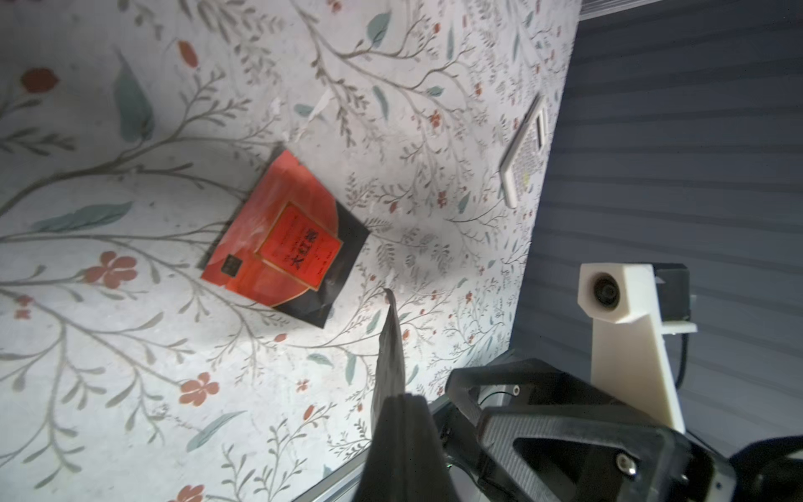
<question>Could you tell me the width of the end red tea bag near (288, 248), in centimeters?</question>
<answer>8.6 centimeters</answer>
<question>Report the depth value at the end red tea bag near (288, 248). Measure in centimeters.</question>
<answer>17.6 centimeters</answer>
